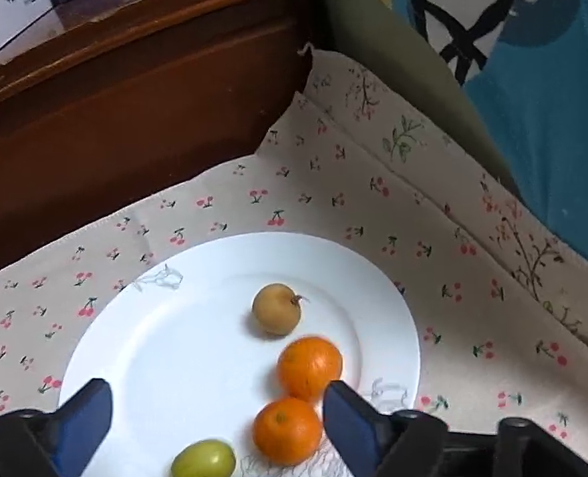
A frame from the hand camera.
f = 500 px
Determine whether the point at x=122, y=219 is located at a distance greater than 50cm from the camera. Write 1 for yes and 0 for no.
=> 0
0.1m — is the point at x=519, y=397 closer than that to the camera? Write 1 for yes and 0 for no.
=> 0
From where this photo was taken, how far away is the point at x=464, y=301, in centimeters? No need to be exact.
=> The camera is 27cm from the point at x=464, y=301.
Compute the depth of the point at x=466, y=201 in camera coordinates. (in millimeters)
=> It's 254mm away.
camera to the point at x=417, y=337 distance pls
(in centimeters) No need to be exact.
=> The depth is 25cm.
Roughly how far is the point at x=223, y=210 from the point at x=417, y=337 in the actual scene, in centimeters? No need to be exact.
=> roughly 20cm
